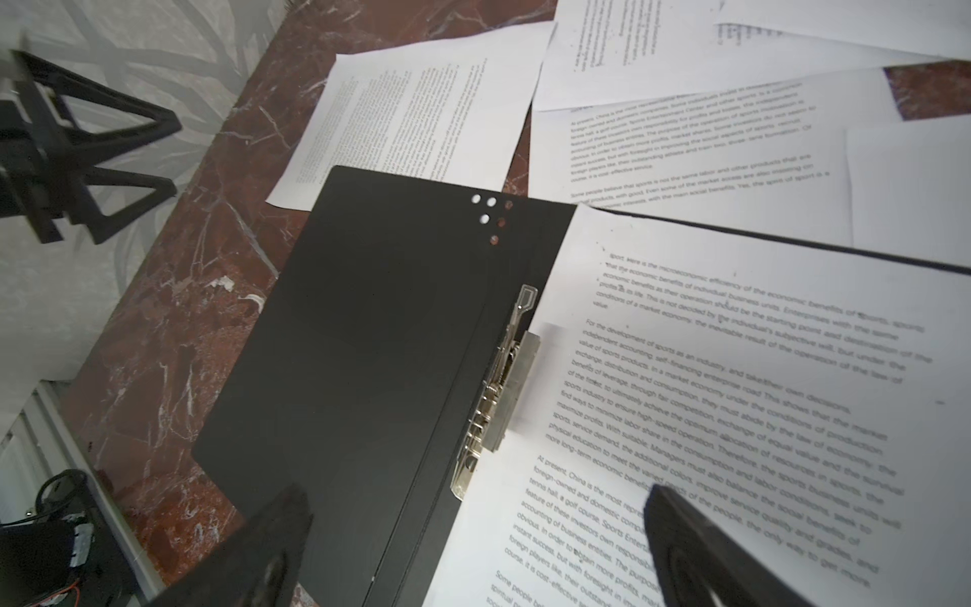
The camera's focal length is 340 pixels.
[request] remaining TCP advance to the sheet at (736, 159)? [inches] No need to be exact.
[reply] 7 inches in the pointing direction.
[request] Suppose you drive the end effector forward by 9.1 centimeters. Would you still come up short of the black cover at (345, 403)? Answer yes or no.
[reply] Yes
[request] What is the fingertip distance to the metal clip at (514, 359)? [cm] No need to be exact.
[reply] Looks like 12 centimeters.
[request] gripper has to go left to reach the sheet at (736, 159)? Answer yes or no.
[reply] No
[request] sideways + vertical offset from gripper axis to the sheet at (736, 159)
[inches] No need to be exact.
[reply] Move 7 inches right and 3 inches up.
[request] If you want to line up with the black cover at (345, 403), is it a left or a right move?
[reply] I'm going with left.
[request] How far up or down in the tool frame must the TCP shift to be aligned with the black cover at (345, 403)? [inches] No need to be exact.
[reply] Move the gripper 4 inches down.
